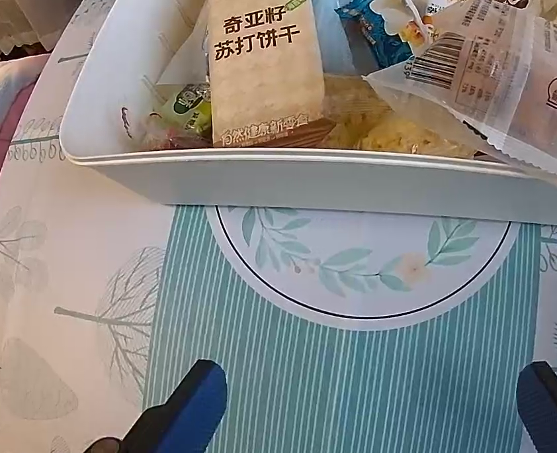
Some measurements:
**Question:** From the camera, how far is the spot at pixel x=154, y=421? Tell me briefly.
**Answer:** Close to 86 mm.

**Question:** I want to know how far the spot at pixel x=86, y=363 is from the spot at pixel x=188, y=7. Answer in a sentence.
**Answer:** My estimate is 262 mm.

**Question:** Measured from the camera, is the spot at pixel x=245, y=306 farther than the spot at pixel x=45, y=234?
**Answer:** no

